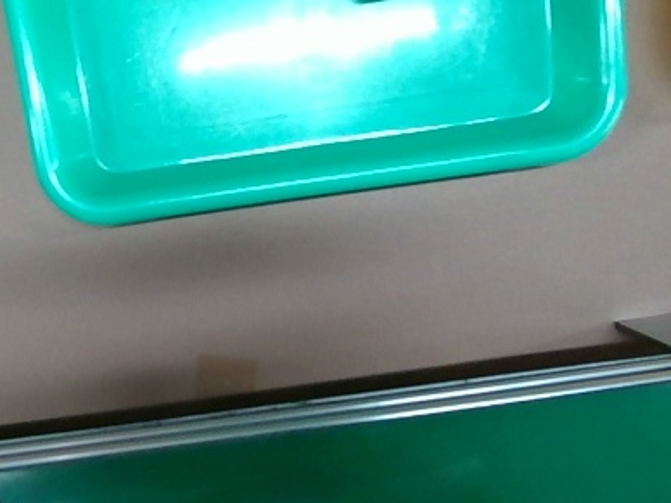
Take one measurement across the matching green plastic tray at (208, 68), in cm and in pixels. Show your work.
Physical size ≈ 25.2 cm
Edge pixels: (14, 43), (623, 43)
Size in the image = 623 − 14 = 609 px
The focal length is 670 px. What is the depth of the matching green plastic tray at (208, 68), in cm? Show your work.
Distance from the camera = focal length × physical size / size in the image = 670 × 25.2 / 609 = 27.7 cm
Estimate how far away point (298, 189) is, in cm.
28.8
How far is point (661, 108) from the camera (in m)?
0.30
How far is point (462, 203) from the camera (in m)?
0.31
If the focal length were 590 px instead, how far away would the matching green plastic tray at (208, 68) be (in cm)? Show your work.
Distance from the camera = focal length × physical size / size in the image = 590 × 25.2 / 609 = 24.4 cm
